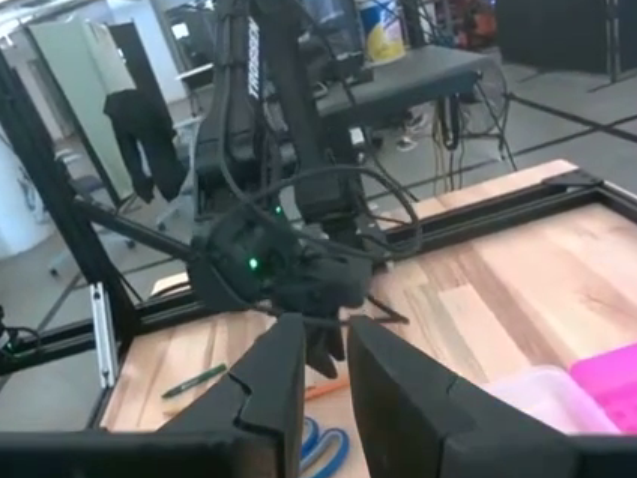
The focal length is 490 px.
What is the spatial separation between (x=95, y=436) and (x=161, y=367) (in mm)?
674

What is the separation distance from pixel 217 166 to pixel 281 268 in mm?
109

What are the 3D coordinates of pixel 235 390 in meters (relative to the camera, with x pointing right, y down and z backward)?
(-0.012, 0.022, -0.068)

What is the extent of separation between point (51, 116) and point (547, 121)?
3.646m

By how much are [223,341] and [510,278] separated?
0.385 metres

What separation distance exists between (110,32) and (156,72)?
57.4 cm

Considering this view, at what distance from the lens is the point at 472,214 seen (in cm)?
77.0

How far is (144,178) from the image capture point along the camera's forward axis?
354.4cm

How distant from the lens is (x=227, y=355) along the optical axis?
64.0cm

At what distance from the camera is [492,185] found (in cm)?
87.0

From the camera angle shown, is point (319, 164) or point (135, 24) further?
point (135, 24)

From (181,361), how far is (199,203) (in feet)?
0.995

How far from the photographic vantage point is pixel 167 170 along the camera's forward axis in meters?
3.517

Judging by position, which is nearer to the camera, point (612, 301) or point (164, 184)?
point (612, 301)

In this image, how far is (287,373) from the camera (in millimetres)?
75

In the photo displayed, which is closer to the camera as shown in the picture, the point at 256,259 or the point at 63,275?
the point at 256,259

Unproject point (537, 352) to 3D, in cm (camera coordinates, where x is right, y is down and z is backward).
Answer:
(21.8, 11.4, -50.4)

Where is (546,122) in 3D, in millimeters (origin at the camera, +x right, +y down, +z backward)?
(1586, -815, -3563)

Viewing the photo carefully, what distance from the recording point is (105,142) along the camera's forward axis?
11.905 feet

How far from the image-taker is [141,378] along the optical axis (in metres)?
0.647

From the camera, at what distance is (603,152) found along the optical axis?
2902 millimetres

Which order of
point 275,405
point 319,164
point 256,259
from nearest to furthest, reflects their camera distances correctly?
1. point 275,405
2. point 256,259
3. point 319,164

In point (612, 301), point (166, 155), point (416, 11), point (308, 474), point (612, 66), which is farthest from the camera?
point (612, 66)
